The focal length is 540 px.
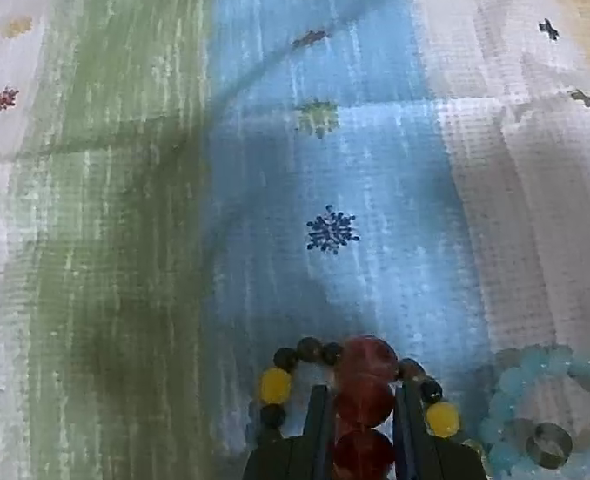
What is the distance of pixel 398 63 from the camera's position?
0.882ft

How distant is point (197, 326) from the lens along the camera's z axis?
218 mm

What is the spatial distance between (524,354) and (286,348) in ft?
0.32

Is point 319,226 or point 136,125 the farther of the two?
point 136,125

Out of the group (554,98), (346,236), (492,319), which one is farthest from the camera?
(554,98)

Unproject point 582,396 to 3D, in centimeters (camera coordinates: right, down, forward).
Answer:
(11.9, 6.5, 19.3)

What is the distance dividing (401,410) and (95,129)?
22.5 centimetres

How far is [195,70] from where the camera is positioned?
0.28 meters

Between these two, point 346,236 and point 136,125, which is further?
point 136,125

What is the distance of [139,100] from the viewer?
0.27m

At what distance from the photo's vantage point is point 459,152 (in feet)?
0.80

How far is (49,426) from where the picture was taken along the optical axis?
0.20 metres

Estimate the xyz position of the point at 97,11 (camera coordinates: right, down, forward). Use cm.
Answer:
(-12.9, -14.6, 30.6)

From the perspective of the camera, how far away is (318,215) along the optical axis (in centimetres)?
23.8

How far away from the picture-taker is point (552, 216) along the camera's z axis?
0.23 metres

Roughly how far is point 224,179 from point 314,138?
0.155ft

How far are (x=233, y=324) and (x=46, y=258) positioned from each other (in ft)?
0.32
